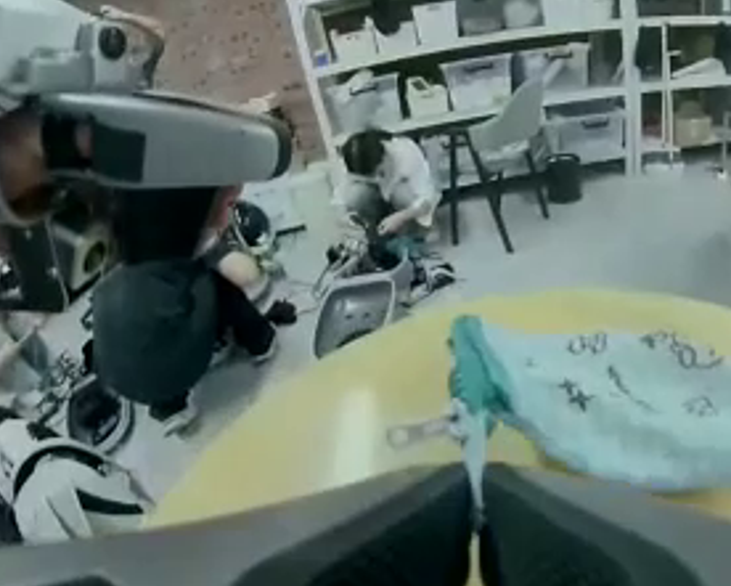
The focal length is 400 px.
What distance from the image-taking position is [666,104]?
1932 mm

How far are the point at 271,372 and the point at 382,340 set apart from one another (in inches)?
57.18

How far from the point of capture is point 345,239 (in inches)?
88.59

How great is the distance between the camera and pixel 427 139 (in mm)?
2471

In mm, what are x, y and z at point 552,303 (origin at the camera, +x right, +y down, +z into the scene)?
(187, 13, 374)

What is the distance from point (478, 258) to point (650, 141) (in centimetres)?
157.6

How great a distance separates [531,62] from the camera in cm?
204.0

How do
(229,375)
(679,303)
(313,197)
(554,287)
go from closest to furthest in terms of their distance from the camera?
1. (679,303)
2. (554,287)
3. (229,375)
4. (313,197)

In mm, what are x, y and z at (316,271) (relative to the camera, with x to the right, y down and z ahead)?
(-288, -122, 2381)

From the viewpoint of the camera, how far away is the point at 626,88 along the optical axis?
1.961 meters

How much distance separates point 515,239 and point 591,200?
0.647 metres

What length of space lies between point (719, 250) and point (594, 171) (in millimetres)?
1277

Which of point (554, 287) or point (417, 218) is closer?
point (554, 287)

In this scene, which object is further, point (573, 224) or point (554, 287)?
point (573, 224)

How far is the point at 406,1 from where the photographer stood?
7.291 ft

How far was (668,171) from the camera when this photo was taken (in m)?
2.103

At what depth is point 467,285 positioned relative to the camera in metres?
1.807

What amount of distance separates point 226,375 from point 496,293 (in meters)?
1.272

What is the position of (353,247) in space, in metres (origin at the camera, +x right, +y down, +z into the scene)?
(-0.068, -0.241, 2.172)

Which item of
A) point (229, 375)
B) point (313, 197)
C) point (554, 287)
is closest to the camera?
point (554, 287)

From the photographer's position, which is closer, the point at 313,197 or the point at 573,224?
the point at 573,224

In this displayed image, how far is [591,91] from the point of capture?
6.713ft

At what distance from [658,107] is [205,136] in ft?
10.050
